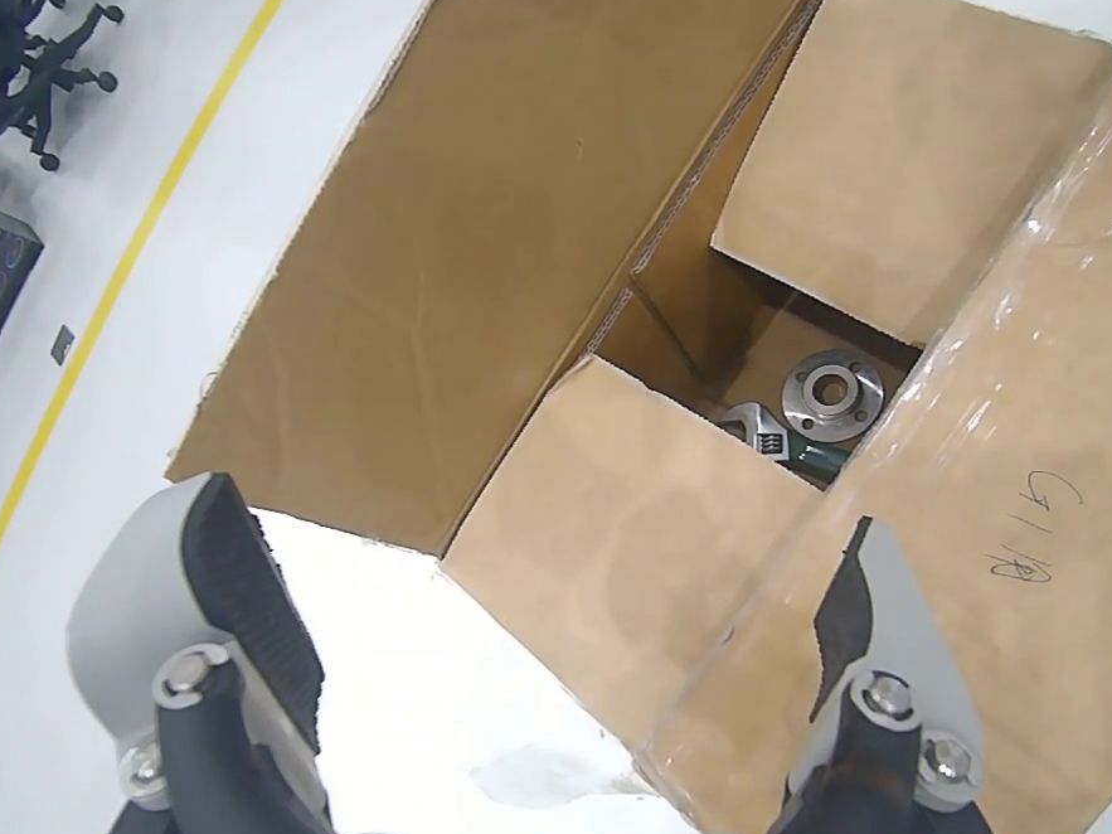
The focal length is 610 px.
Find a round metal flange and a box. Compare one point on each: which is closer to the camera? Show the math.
Round metal flange: pixel (834, 393), depth ~ 34.8 cm
Box: pixel (499, 338), depth ~ 25.7 cm
Compare the depths: 25.7 < 34.8
Closer: box
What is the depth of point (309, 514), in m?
0.263
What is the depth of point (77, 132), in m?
2.151
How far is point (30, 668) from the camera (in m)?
1.712
